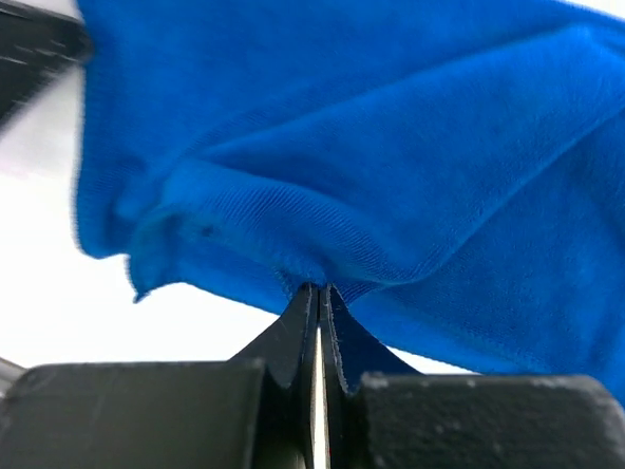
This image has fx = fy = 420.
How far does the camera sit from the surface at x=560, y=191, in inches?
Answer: ~6.1 in
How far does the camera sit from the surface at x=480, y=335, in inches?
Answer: ~7.2 in
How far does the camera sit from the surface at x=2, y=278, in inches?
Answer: ~9.0 in
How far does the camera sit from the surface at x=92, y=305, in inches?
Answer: ~8.9 in
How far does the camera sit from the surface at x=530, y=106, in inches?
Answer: ~5.4 in
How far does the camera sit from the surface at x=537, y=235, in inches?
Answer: ~6.4 in
